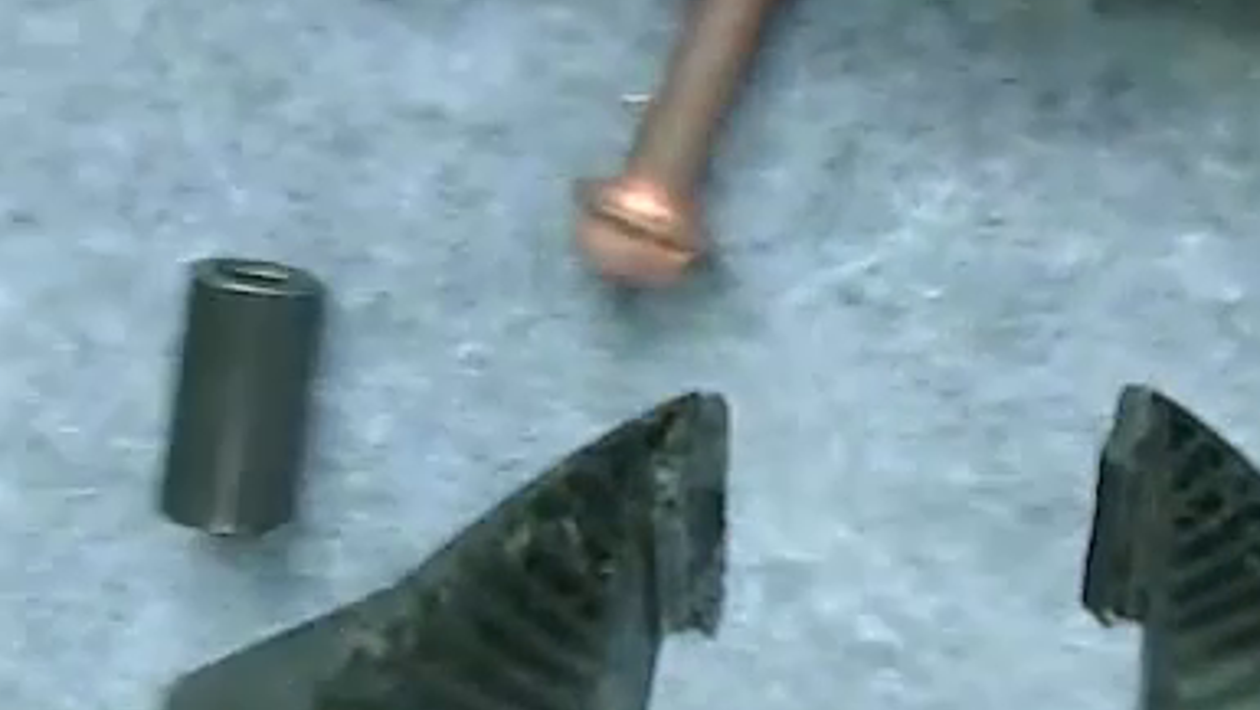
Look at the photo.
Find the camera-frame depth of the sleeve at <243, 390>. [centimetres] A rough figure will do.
19

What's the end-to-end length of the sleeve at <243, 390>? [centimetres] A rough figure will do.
4

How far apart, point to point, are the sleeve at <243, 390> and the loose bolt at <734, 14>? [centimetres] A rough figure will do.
8

